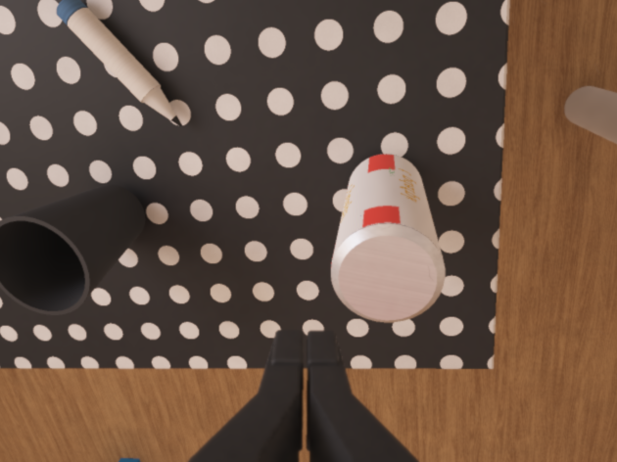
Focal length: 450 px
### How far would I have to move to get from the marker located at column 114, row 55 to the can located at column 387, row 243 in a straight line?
approx. 0.23 m

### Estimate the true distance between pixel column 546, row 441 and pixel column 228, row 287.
approx. 1.57 m

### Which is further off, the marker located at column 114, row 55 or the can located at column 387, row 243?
the marker

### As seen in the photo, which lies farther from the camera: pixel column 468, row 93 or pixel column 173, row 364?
pixel column 173, row 364

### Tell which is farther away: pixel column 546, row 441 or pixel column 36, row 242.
pixel column 546, row 441

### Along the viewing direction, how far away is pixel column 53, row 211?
approx. 0.28 m

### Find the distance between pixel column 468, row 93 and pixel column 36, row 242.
approx. 0.32 m

